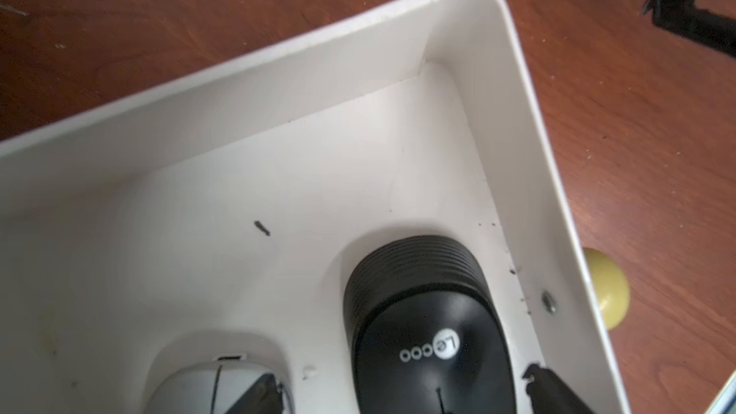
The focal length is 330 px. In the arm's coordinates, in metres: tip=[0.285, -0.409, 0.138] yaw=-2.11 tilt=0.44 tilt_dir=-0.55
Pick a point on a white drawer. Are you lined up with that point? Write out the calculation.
White drawer: pixel (251, 64)
Where the gripper would land: (408, 269)
Offset right in the picture ≈ -0.041 m
Offset up in the picture ≈ 0.083 m
Picture right, in the arm's axes = (cos(yaw), sin(yaw)) = (cos(-2.11), sin(-2.11)) = (-0.513, -0.858)
Picture up, in the arm's axes = (-sin(yaw), cos(yaw)) = (0.858, -0.513)
Move = offset right × picture right + offset up × picture up = -0.041 × (-0.513, -0.858) + 0.083 × (0.858, -0.513) = (0.092, -0.007) m
New position = tip + move = (0.285, -0.409) + (0.092, -0.007) = (0.377, -0.416) m
Distance to move = √(0.092² + (-0.007)²) = 0.092 m
Lined up (within 0.02 m)? 0.092 ≥ 0.02, so no
